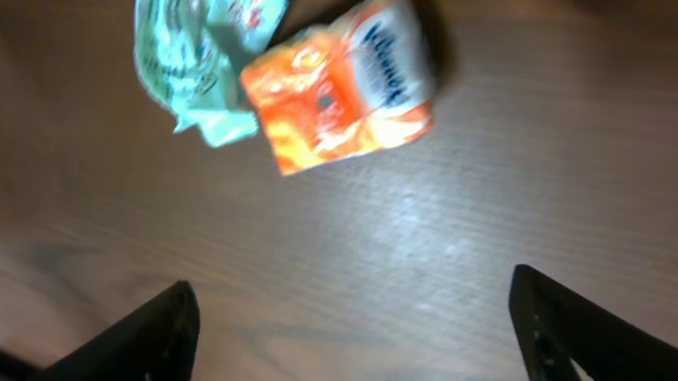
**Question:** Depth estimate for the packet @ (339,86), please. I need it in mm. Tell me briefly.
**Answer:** Somewhere near 143 millimetres.

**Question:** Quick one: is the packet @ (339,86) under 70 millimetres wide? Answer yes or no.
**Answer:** yes

